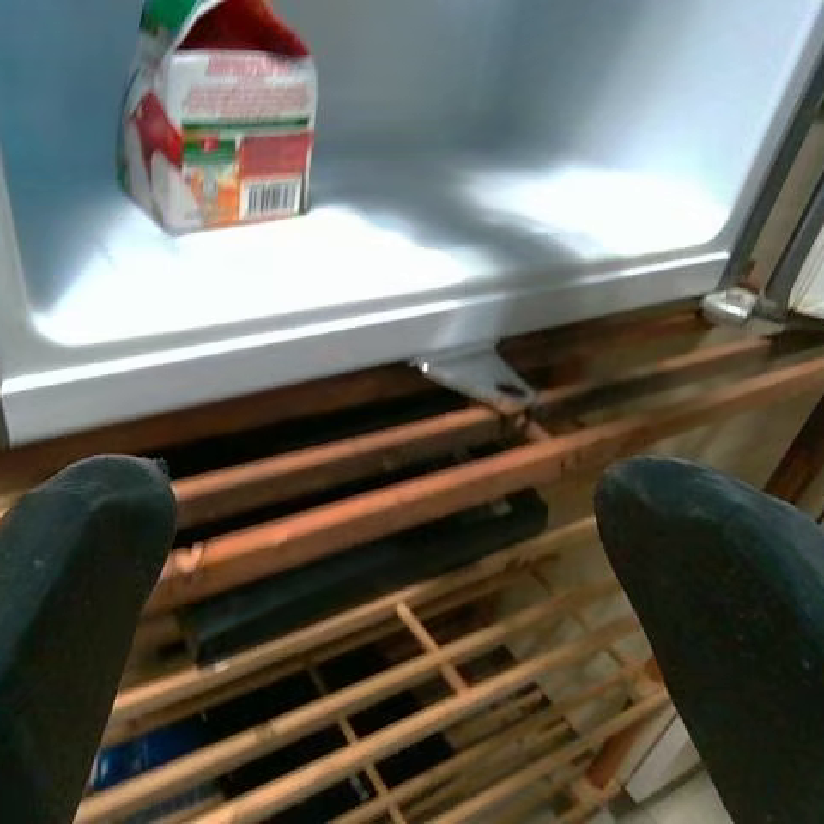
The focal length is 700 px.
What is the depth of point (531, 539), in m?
0.374
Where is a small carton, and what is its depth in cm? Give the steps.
Location: (218, 115)
Edge pixels: (124, 115), (313, 115)
Size in the image = 313 − 124 = 189 px
Physical size ≈ 8.4 cm
Distance from the camera = focal length × physical size ÷ size in the image = 700 × 8.4 ÷ 189 = 31.1 cm
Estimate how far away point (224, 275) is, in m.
0.278
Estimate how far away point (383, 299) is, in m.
0.290
